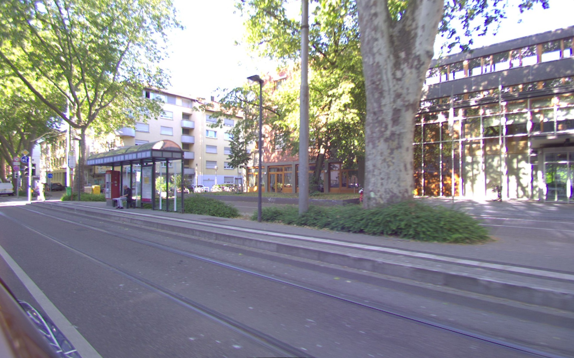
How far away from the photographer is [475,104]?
72.8 feet

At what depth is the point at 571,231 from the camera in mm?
8557

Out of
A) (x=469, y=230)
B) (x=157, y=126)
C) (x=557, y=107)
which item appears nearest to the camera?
(x=469, y=230)

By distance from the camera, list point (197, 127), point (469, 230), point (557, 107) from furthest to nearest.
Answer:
point (197, 127) > point (557, 107) > point (469, 230)

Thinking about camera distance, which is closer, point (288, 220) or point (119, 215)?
point (288, 220)

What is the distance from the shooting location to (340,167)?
27.4 meters

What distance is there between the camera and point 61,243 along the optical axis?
7.86 meters

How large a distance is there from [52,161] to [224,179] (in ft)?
165

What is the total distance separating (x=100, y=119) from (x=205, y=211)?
86.2 ft

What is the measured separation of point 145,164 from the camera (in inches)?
583

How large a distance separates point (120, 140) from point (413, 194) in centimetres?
4861

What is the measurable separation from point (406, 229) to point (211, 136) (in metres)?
54.5

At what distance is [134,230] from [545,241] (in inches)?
437

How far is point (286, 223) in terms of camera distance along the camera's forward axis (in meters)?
9.01

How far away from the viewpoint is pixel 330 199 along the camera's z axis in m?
18.1

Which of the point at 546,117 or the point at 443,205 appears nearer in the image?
the point at 443,205

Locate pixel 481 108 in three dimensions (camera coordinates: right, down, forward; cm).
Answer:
(1471, -500, 2208)

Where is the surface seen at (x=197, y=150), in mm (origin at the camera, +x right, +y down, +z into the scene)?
(-15154, -4839, 53150)

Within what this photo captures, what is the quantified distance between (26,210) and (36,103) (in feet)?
58.6

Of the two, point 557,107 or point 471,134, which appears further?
point 471,134

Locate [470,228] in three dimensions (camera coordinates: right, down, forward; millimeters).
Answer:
(4020, 1044, 6385)

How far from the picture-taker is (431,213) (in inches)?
252

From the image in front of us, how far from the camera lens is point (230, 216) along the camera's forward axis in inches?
493
